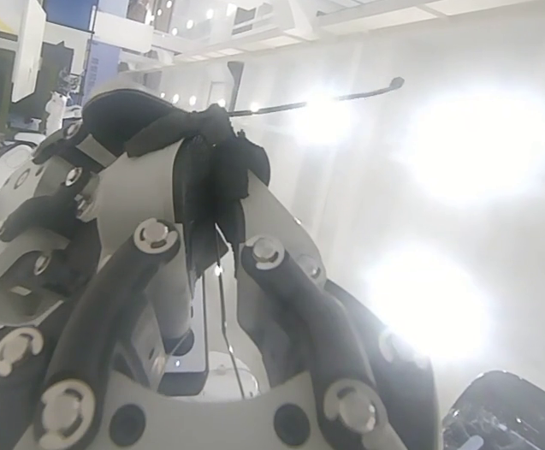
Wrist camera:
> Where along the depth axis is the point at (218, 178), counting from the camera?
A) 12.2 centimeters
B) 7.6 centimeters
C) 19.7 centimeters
A
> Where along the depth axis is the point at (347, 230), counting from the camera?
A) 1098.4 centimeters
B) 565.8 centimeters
B
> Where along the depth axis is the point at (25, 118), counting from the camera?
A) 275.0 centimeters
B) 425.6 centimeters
A
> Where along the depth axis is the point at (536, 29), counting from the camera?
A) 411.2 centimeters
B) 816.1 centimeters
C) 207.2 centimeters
A
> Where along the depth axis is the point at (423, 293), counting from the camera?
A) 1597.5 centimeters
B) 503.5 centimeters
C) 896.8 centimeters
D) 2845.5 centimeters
B
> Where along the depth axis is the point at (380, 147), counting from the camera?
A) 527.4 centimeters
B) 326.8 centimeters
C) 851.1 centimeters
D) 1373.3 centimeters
A
